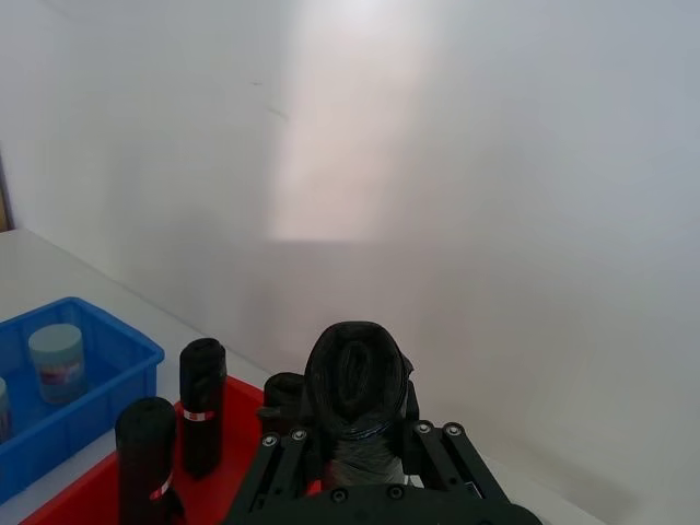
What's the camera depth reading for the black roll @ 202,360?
That's 15.3 in.
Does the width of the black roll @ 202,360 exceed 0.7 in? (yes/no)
yes
